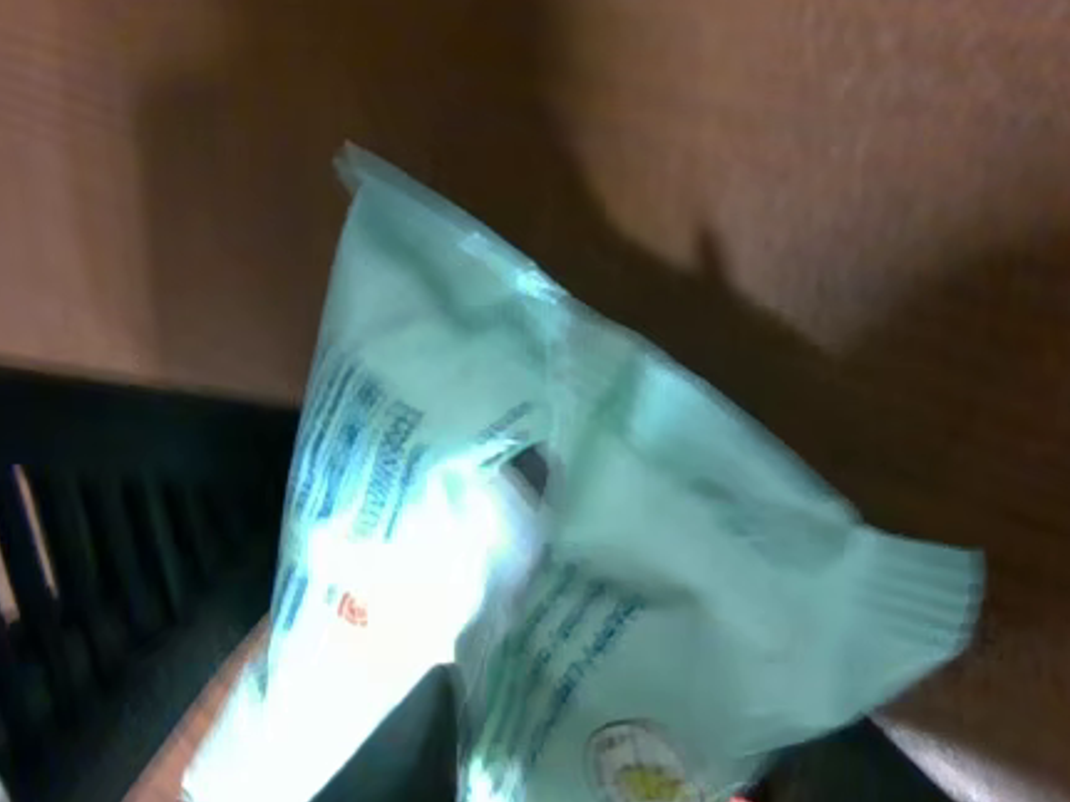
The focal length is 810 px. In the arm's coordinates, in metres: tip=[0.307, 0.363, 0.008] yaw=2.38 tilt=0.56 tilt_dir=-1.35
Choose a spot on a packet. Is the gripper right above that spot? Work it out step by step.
Packet: at (559, 530)
Where the gripper would land: (596, 727)
Offset right in the image ≈ -0.002 m
Offset up in the image ≈ 0.024 m
Image right, in the arm's axes = (cos(yaw), sin(yaw)) = (cos(2.38), sin(2.38)) = (-0.724, 0.690)
Image up, in the arm's axes = (-sin(yaw), cos(yaw)) = (-0.690, -0.724)
Move = offset right × image right + offset up × image up = -0.002 × (-0.724, 0.690) + 0.024 × (-0.690, -0.724) = (-0.015, -0.019) m
Target = tip + move = (0.307, 0.363) + (-0.015, -0.019) = (0.292, 0.344) m
Length of the move = √((-0.015)² + (-0.019)²) = 0.024 m
Lined up (within 0.02 m)? 0.024 ≥ 0.02, so no
